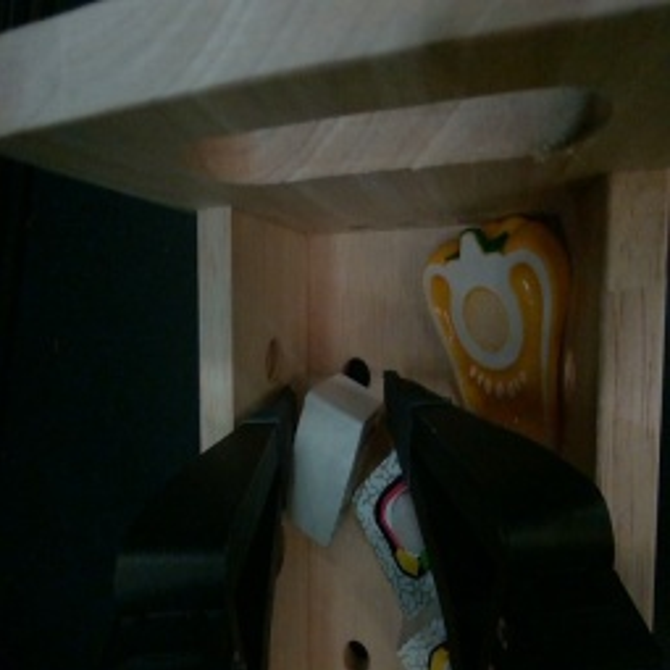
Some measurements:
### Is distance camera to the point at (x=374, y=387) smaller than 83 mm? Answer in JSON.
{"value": false}

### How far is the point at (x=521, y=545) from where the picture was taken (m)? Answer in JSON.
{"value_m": 0.071}

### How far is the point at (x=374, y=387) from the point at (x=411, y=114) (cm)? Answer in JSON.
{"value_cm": 9.4}

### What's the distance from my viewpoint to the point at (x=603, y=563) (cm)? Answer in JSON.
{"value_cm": 7.2}

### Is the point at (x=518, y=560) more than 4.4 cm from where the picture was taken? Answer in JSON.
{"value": true}

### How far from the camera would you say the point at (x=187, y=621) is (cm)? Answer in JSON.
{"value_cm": 6.9}

